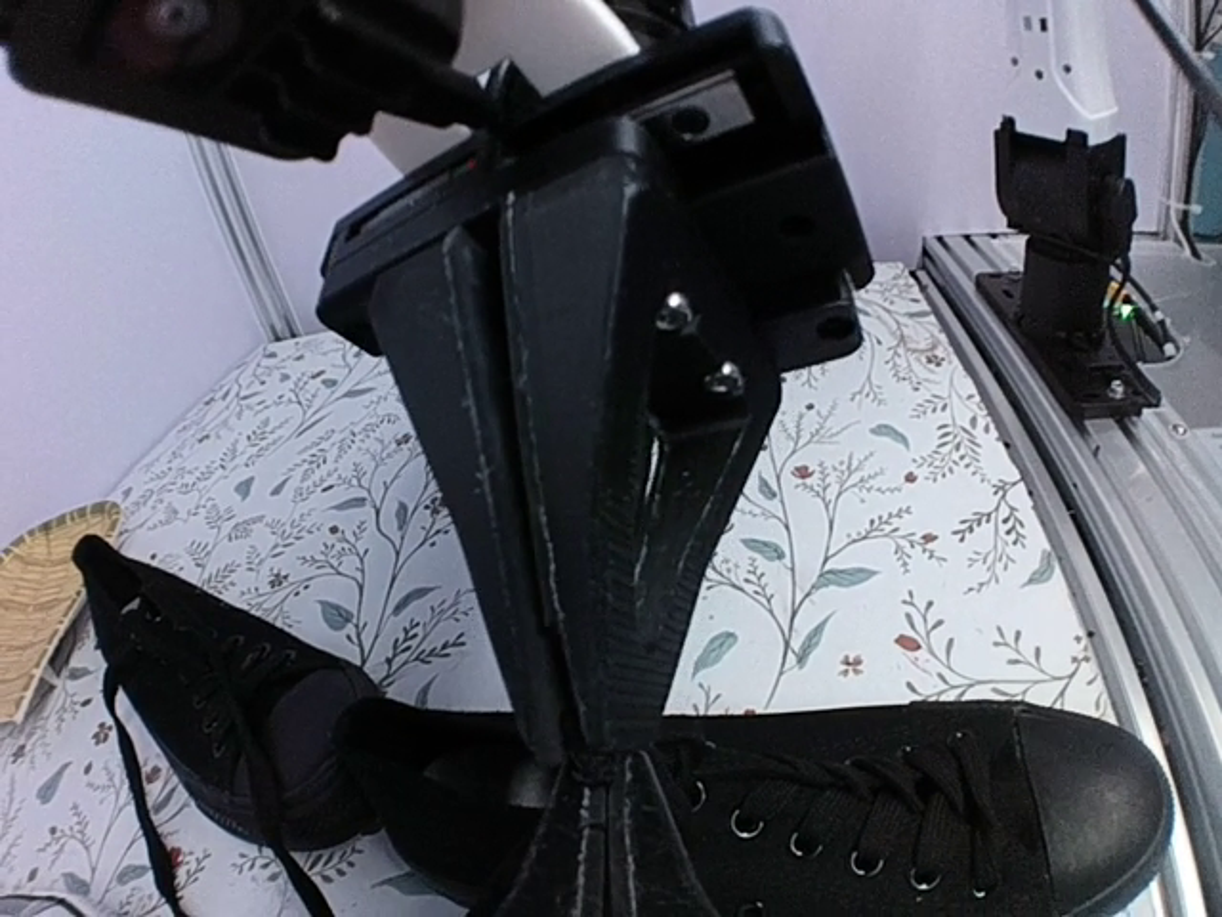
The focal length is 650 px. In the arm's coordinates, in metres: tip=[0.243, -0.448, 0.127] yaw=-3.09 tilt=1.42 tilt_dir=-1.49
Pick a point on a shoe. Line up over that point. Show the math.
Shoe: at (1020, 810)
Spot straight below the gripper: (607, 779)
Gap right in the image ≈ 0.096 m
Gap up in the image ≈ 0.005 m (as if seen from straight overhead; perspective puts the point's pixel below the landing spot)
Image right, in the arm's axes = (cos(yaw), sin(yaw)) = (cos(-3.09), sin(-3.09)) = (-0.999, -0.052)
Image up, in the arm's axes = (-sin(yaw), cos(yaw)) = (0.052, -0.999)
Move = gap right * image right + gap up * image up = 0.096 * (-0.999, -0.052) + 0.005 * (0.052, -0.999) = (-0.096, -0.010) m
New position = tip + move = (0.243, -0.448) + (-0.096, -0.010) = (0.147, -0.458) m
Length of the move = sqrt((-0.096)^2 + (-0.010)^2) = 0.097 m
Lined up before the move (within 0.02 m)? 0.097 >= 0.02, so no
